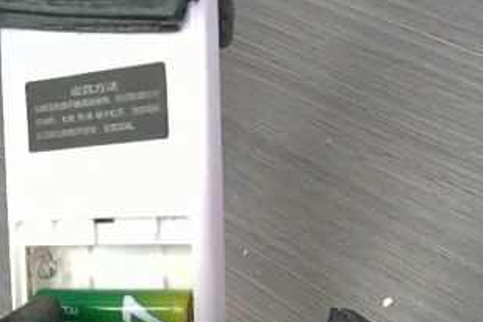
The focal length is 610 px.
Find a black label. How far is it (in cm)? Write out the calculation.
Position in the image: (118, 105)
Edge pixels: (93, 72), (101, 144)
Apparent size = sqrt((101 - 93)**2 + (144 - 72)**2) = 72 px
Real size ~ 1.6 cm
Depth = focal length * real size / apparent size = 610 * 1.6 / 72 = 13.6 cm
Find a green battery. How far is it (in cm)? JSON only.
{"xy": [97, 311], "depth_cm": 14.4}
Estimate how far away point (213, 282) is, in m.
0.138
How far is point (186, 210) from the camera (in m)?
0.136
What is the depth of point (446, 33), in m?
0.337
